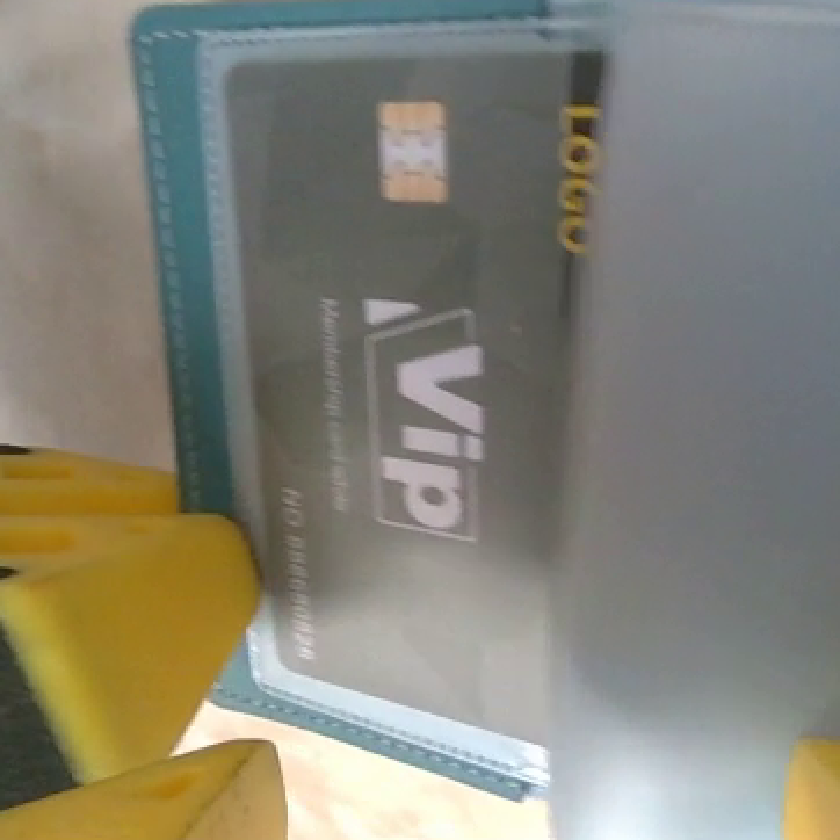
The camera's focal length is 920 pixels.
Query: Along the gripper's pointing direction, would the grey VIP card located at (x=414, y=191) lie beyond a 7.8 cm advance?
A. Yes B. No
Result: B. No
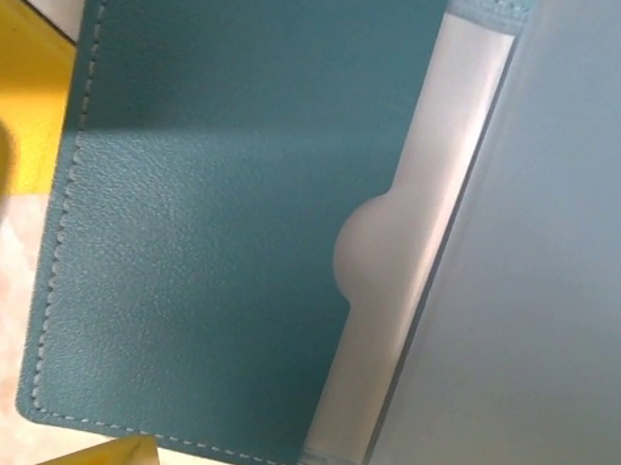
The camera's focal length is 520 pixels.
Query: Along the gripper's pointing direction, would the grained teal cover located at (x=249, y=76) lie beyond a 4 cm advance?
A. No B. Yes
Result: A. No
